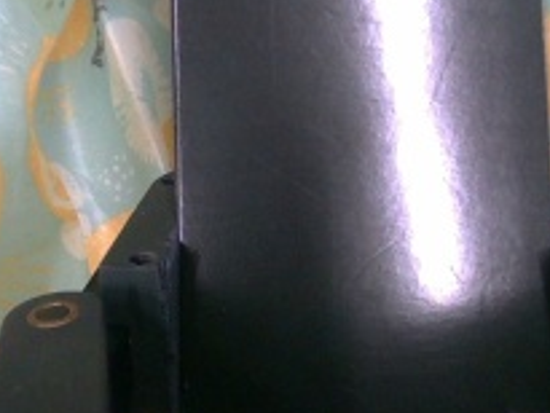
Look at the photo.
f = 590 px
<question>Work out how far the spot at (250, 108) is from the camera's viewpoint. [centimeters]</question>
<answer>8.1</answer>
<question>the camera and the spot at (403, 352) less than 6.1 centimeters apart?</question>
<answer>no</answer>
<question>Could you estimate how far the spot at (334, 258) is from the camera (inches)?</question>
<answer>3.1</answer>
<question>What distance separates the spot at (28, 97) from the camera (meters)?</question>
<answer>0.115</answer>
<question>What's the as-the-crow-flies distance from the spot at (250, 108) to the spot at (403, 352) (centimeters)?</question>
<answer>3.9</answer>
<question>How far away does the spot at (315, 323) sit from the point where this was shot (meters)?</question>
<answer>0.079</answer>
